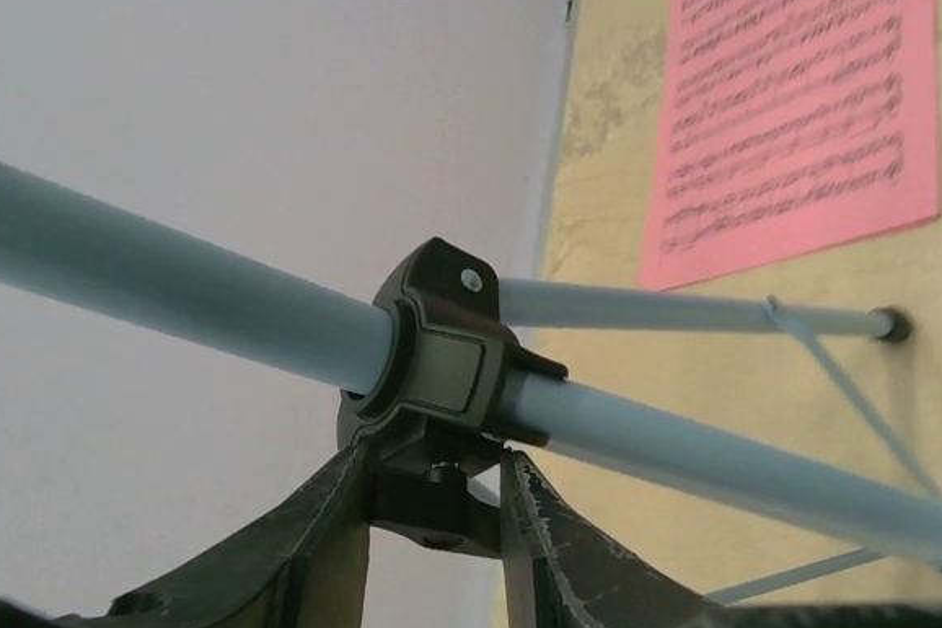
<question>how far forward along the gripper's pointing direction is the pole relative to the finger tips
(in metres) Answer in JSON.</question>
<answer>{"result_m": 0.010}</answer>
<question>Would lining up on the pole mean heading right? Answer in JSON.</question>
<answer>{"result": false}</answer>
